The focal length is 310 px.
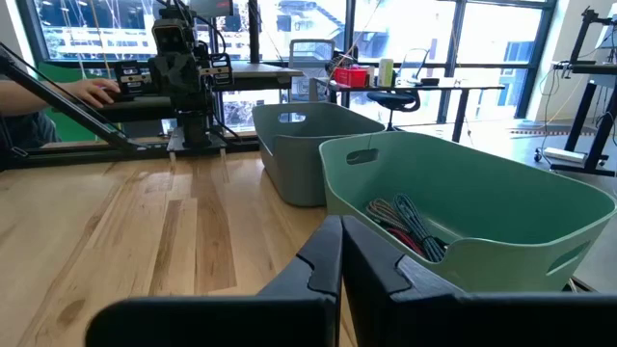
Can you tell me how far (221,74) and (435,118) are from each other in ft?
13.870

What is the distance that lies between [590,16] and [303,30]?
2533mm

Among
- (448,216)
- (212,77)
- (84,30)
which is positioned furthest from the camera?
(84,30)

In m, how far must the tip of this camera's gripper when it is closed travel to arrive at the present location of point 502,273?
0.176

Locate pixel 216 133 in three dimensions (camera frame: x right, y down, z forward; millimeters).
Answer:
(-234, -99, 751)

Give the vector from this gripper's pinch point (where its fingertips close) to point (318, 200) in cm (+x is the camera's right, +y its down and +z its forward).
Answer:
(-0.3, 2.1, 37.5)

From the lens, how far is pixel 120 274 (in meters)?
0.343

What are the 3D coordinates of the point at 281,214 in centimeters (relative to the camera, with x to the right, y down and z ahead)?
(-5.0, 6.1, 47.7)

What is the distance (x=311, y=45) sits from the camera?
3.069 meters

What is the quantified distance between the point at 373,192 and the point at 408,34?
4.003 m

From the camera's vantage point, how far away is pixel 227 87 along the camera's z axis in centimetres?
56.5

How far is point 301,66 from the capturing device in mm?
3135

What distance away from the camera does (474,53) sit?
436.6cm

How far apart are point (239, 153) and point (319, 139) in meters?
0.345

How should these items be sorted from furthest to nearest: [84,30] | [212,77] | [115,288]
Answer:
[84,30] → [212,77] → [115,288]

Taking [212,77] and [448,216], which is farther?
[212,77]

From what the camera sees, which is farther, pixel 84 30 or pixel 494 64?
pixel 494 64

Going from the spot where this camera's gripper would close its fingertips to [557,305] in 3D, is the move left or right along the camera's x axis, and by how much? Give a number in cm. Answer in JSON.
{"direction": "right", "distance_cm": 1.7}

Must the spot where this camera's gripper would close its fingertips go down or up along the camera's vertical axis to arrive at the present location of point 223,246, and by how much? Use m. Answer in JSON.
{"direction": "down", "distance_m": 0.073}

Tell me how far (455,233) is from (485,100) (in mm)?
4816

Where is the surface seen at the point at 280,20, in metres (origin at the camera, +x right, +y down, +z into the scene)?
(-0.369, -1.690, 3.413)

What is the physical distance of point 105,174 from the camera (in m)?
0.594

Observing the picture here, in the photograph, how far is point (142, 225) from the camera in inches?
17.21

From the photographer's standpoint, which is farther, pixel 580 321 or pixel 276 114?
pixel 276 114

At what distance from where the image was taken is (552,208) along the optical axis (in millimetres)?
326

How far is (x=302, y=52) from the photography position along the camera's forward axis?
3097 millimetres

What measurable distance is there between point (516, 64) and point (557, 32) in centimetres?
63.1
